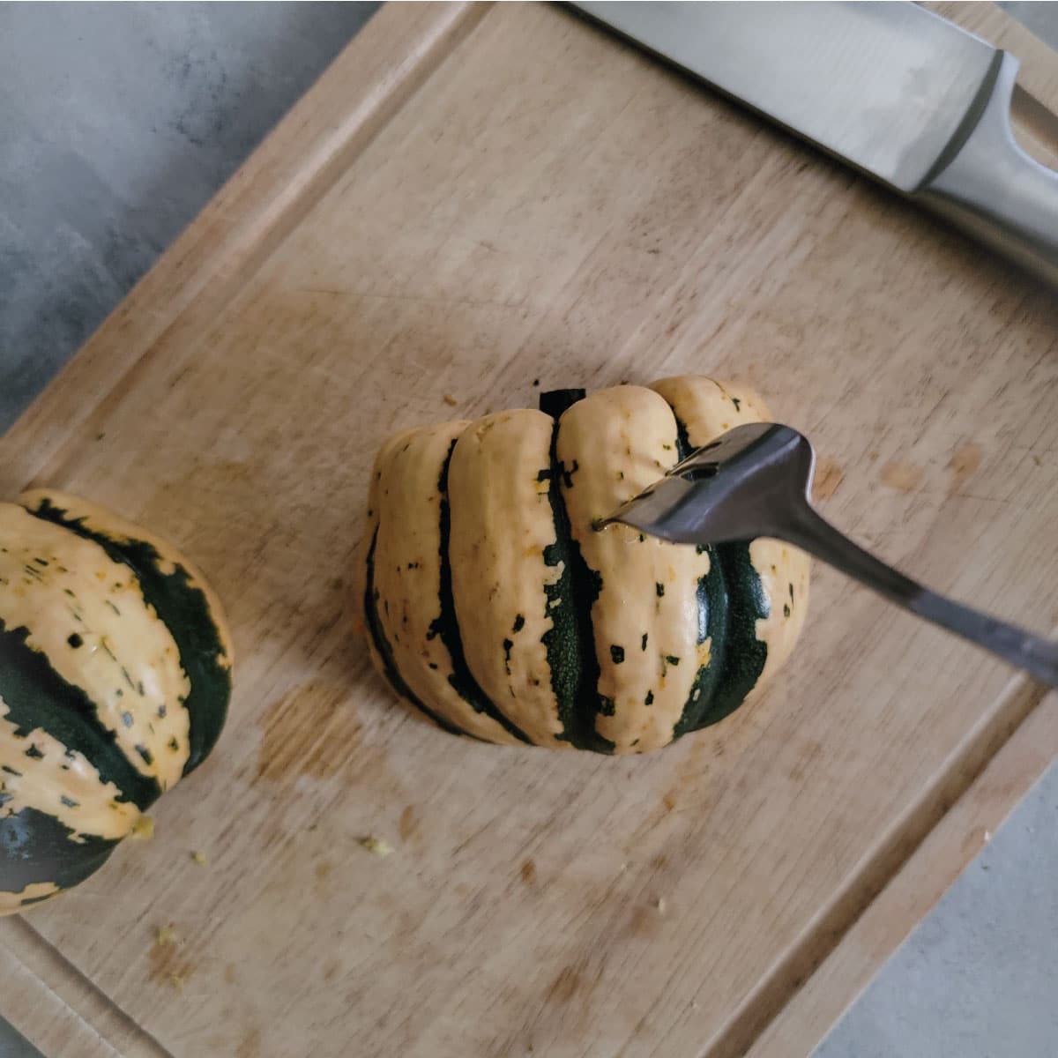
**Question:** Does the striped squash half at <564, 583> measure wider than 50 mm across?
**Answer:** Yes.

